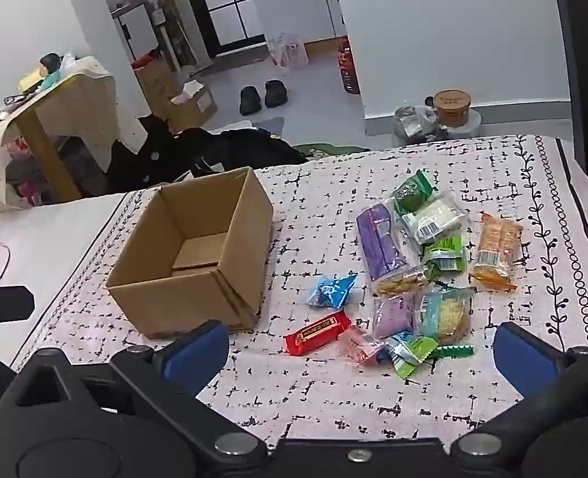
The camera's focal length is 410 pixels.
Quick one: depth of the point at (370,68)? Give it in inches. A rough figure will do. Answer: Around 57 in.
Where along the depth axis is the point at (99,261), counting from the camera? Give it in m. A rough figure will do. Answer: Around 0.69 m.
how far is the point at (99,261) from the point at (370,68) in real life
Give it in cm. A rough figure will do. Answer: Around 120 cm.
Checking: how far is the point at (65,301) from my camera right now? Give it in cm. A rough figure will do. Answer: Around 63 cm.
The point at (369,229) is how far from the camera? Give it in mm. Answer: Around 484 mm.
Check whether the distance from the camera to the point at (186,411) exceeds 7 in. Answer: No.
